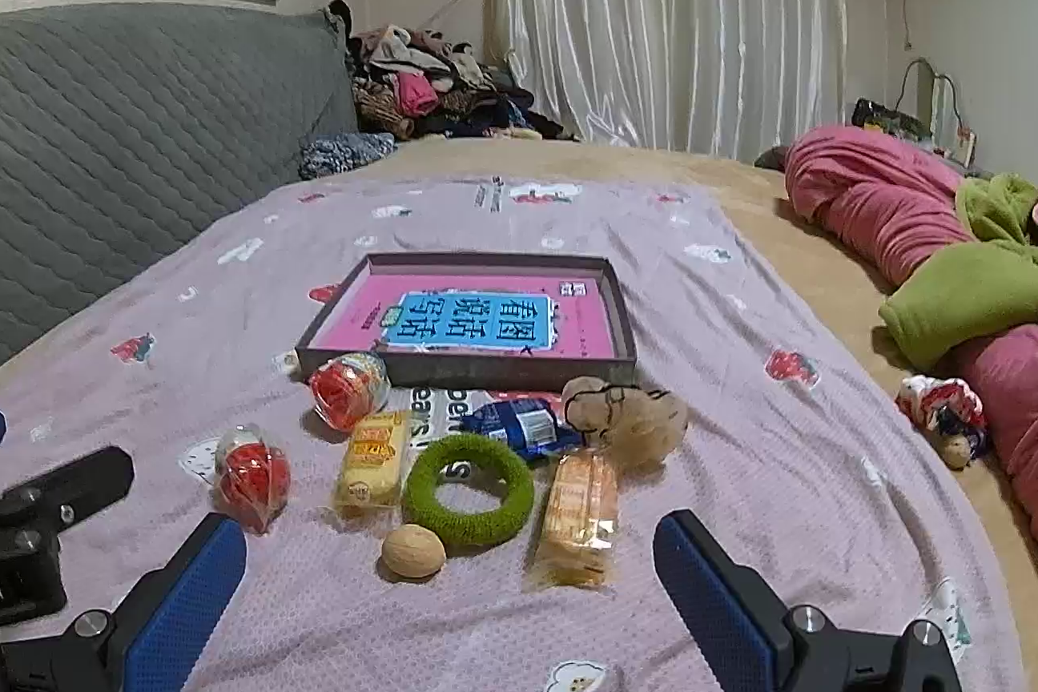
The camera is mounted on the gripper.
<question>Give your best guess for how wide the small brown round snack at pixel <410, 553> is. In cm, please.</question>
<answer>3.2cm</answer>
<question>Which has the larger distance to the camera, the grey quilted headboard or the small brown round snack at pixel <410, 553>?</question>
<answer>the grey quilted headboard</answer>
